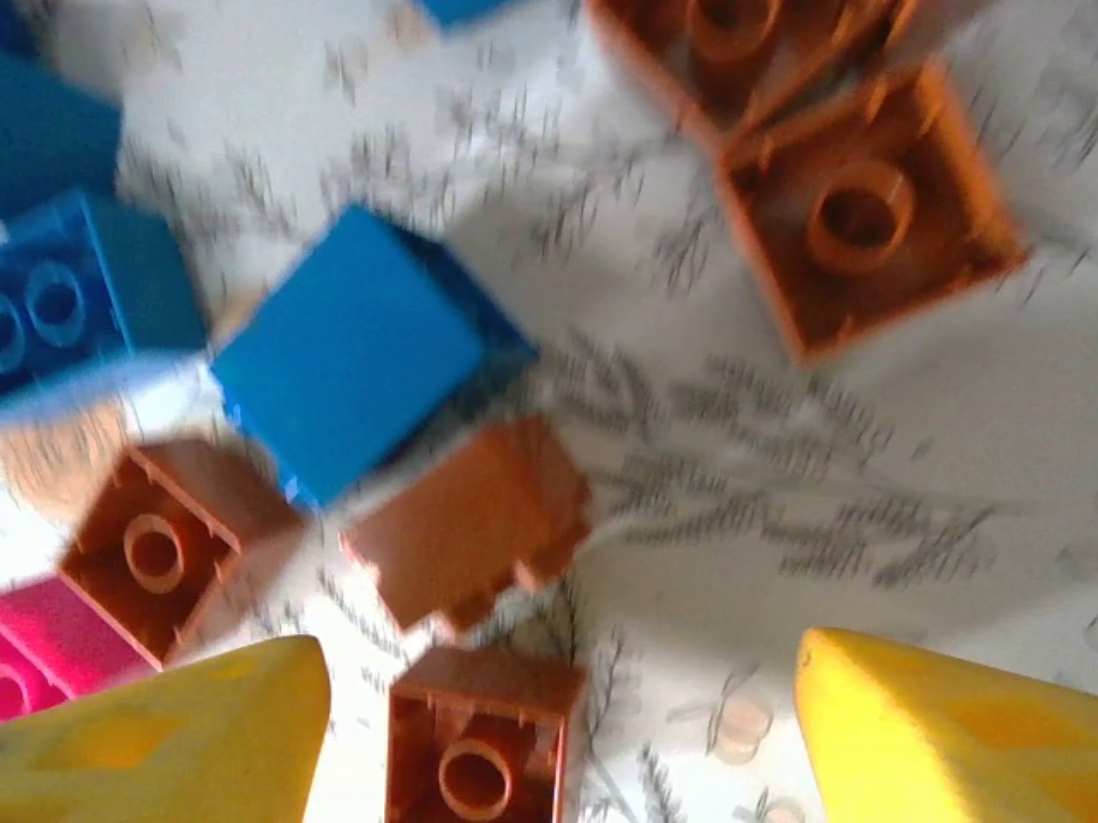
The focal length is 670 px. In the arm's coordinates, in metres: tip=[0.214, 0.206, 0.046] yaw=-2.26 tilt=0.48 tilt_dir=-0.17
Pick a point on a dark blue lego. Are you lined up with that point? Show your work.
Dark blue lego: at (59, 132)
Going straight down, the gripper lands at: (605, 593)
Offset right in the image ≈ -0.108 m
Offset up in the image ≈ 0.094 m
Image right, in the arm's axes = (cos(yaw), sin(yaw)) = (cos(-2.26), sin(-2.26)) = (-0.636, -0.772)
Image up, in the arm's axes = (-sin(yaw), cos(yaw)) = (0.772, -0.636)
Move = offset right × image right + offset up × image up = -0.108 × (-0.636, -0.772) + 0.094 × (0.772, -0.636) = (0.141, 0.024) m
Goal = tip + move = (0.214, 0.206) + (0.141, 0.024) = (0.355, 0.230) m
Length of the move = √(0.141² + 0.024²) = 0.143 m
Lined up (within 0.02 m)? 0.143 ≥ 0.02, so no
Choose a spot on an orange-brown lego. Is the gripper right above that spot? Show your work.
Orange-brown lego: at (486, 741)
Going straight down, the gripper lands at: (605, 593)
Offset right in the image ≈ -0.018 m
Offset up in the image ≈ -0.021 m
Image right, in the arm's axes = (cos(yaw), sin(yaw)) = (cos(-2.26), sin(-2.26)) = (-0.636, -0.772)
Image up, in the arm's axes = (-sin(yaw), cos(yaw)) = (0.772, -0.636)
Move = offset right × image right + offset up × image up = -0.018 × (-0.636, -0.772) + (-0.021) × (0.772, -0.636) = (-0.005, 0.027) m
Goal = tip + move = (0.214, 0.206) + (-0.005, 0.027) = (0.209, 0.233) m
Length of the move = √((-0.005)² + 0.027²) = 0.027 m
Lined up (within 0.02 m)? 0.027 ≥ 0.02, so no
